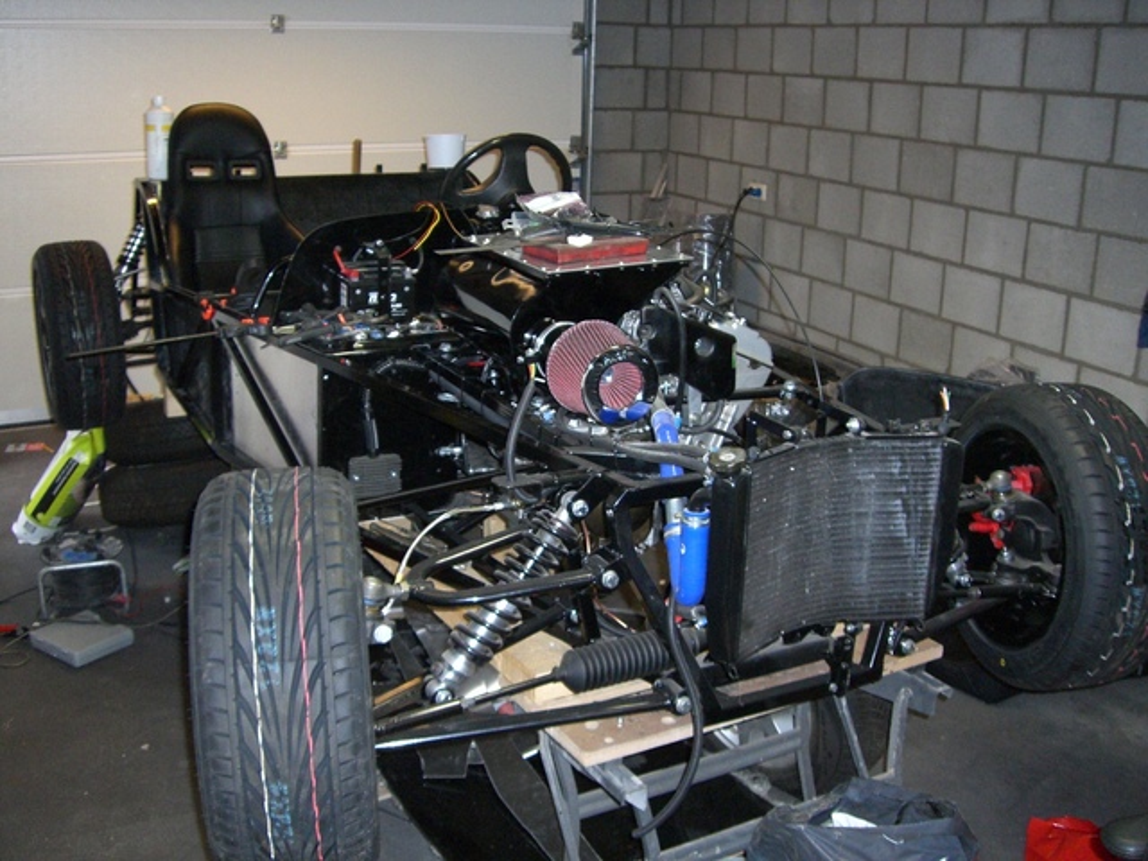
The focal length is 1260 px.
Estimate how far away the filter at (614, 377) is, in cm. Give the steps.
Opposite edges: (544, 373), (644, 373)
Physical size ≈ 15.7 cm
Apparent size = 644 − 544 = 100 px
Distance = focal length × physical size ÷ apparent size = 1260 × 15.7 ÷ 100 = 197.8 cm
